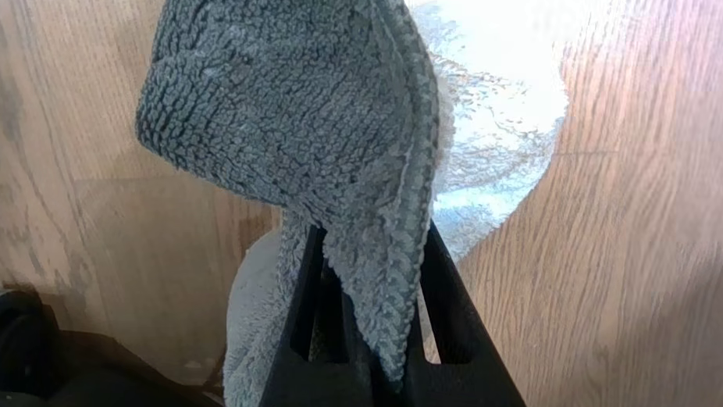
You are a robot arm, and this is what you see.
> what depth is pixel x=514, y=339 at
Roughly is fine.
~55 cm
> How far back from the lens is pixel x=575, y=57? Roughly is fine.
~44 cm
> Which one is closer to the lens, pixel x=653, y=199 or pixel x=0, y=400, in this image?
pixel x=0, y=400
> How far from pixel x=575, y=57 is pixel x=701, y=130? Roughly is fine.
~14 cm
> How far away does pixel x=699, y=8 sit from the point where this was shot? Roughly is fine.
~43 cm
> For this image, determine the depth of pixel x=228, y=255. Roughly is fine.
~49 cm
